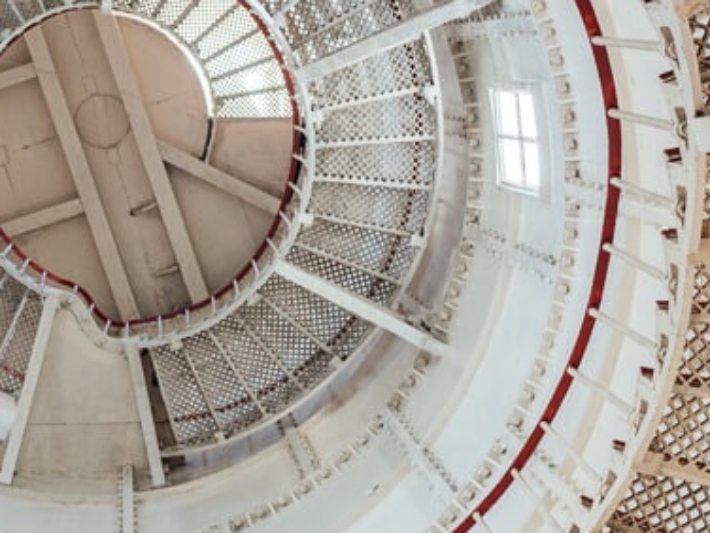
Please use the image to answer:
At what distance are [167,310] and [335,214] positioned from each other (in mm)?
4007

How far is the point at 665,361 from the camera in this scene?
6.72 metres

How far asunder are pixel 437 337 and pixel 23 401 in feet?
17.9

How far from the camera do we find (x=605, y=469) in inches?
316

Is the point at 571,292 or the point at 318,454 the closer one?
the point at 571,292

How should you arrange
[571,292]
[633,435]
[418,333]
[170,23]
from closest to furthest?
[633,435] < [571,292] < [418,333] < [170,23]

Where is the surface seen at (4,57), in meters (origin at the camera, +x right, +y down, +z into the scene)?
(-5.44, -3.26, 14.44)

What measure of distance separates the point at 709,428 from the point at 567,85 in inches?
116

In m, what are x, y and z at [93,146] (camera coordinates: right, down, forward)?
(-4.23, -1.94, 15.20)

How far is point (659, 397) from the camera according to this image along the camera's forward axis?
266 inches

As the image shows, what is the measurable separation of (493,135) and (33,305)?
23.0ft

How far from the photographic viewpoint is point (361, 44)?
1010cm

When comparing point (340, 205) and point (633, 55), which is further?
point (340, 205)

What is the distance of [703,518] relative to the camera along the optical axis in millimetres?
7362

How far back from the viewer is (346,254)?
12.9 metres

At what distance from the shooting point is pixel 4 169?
48.4ft

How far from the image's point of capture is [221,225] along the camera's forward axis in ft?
50.6

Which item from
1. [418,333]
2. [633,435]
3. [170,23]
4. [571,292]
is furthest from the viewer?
[170,23]

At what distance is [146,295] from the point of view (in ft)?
50.5

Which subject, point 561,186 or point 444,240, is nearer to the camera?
point 561,186

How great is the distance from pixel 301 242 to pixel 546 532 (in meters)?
5.92

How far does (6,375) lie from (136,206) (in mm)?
3719

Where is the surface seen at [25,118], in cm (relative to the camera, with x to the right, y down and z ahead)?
(-523, -236, 1478)
